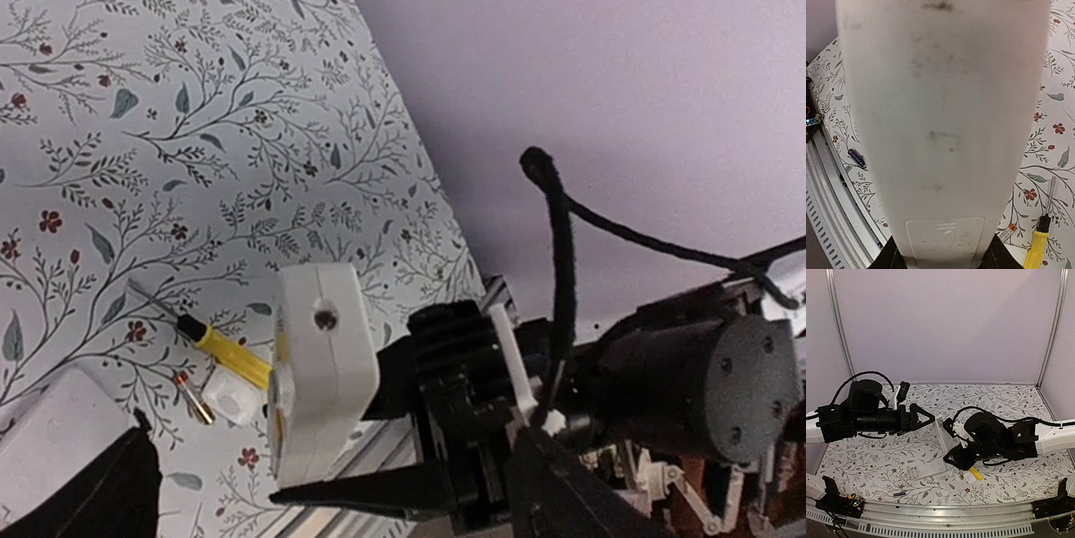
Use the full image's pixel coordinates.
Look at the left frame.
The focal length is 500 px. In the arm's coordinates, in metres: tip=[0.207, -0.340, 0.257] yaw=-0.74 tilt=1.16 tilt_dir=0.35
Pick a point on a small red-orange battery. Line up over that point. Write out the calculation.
Small red-orange battery: pixel (193, 399)
Spot straight below the gripper: (40, 430)
Gap right in the image ≈ 0.110 m
Gap up in the image ≈ 0.038 m
Image right, in the arm's axes = (cos(yaw), sin(yaw)) = (cos(-0.74), sin(-0.74)) = (0.738, -0.674)
Image up, in the arm's axes = (-sin(yaw), cos(yaw)) = (0.674, 0.738)
Move = gap right * image right + gap up * image up = 0.110 * (0.738, -0.674) + 0.038 * (0.674, 0.738) = (0.107, -0.046) m
New position = tip + move = (0.207, -0.340) + (0.107, -0.046) = (0.314, -0.386) m
Distance to move = sqrt(0.107^2 + (-0.046)^2) = 0.116 m
Lined up to begin with (within 0.02 m)? 0.116 >= 0.02, so no
